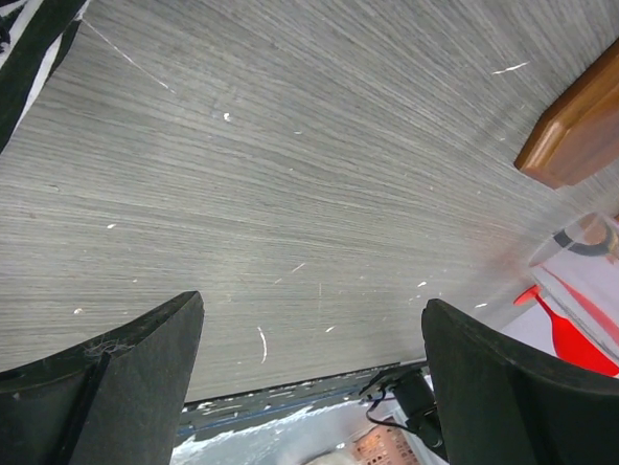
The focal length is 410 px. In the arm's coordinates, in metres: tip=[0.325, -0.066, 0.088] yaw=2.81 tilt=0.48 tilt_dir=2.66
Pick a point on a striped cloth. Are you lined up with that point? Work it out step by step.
Striped cloth: pixel (27, 34)
Where the gripper would land: (235, 166)
Error right in the image ≈ -0.051 m
Error up in the image ≈ 0.077 m
Image right, in the arm's axes = (cos(yaw), sin(yaw)) = (cos(2.81), sin(2.81)) = (-0.946, 0.326)
Image up, in the arm's axes = (-sin(yaw), cos(yaw)) = (-0.326, -0.946)
Move = error right × image right + error up × image up = -0.051 × (-0.946, 0.326) + 0.077 × (-0.326, -0.946) = (0.023, -0.089) m
Target = tip + move = (0.325, -0.066) + (0.023, -0.089) = (0.348, -0.155) m
Distance to move = √(0.023² + (-0.089)²) = 0.092 m
Lined up (within 0.02 m)? 0.092 ≥ 0.02, so no
